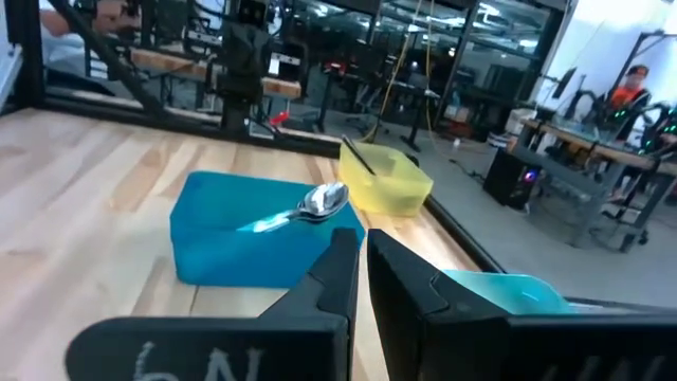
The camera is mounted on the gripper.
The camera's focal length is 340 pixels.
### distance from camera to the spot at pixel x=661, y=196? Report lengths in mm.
Depth: 2864 millimetres.

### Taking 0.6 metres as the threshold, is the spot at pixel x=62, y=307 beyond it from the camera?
No.

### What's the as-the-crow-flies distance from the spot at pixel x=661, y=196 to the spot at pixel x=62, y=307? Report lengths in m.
3.929 metres

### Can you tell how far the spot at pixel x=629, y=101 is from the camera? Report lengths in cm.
Roughly 320.1 centimetres from the viewpoint.

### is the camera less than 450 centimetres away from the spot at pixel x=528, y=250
Yes.

